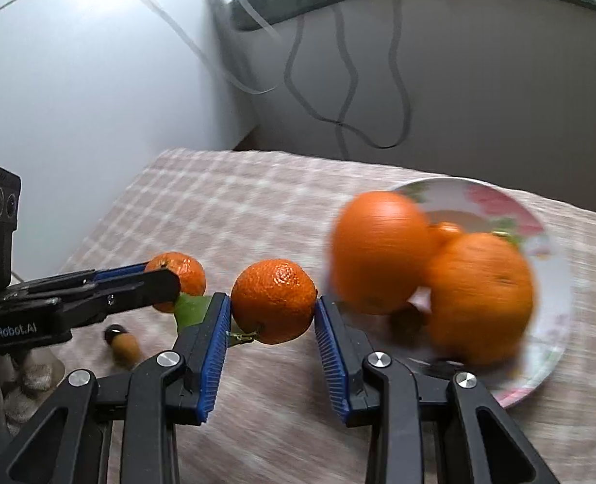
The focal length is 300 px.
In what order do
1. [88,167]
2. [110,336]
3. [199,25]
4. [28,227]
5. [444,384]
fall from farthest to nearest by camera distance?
[199,25]
[88,167]
[28,227]
[110,336]
[444,384]

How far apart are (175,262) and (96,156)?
0.370 meters

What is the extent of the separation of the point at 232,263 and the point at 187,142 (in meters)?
0.392

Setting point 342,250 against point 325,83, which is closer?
point 342,250

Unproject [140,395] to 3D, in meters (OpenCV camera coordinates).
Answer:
(-0.039, 0.040, 0.061)

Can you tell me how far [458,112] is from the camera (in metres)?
0.451

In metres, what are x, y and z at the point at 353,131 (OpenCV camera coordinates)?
(0.117, -0.225, 0.577)

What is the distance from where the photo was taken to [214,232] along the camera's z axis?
0.993 ft

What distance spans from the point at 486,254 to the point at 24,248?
0.539 m

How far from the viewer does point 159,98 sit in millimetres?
466

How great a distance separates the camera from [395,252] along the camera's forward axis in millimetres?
144

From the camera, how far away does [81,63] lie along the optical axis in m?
0.313

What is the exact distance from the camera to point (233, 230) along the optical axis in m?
0.298

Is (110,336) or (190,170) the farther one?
(190,170)

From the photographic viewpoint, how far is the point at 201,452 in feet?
0.528

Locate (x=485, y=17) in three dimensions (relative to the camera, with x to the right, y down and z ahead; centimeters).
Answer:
(30.1, -33.3, 29.1)

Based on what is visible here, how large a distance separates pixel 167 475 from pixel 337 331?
69 millimetres

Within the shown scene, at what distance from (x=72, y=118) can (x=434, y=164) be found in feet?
2.218

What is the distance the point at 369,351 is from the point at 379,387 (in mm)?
15

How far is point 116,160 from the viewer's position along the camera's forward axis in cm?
42.6

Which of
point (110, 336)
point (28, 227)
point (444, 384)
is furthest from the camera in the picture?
point (28, 227)

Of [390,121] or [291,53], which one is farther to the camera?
[390,121]

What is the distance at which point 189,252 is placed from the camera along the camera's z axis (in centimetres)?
29.4
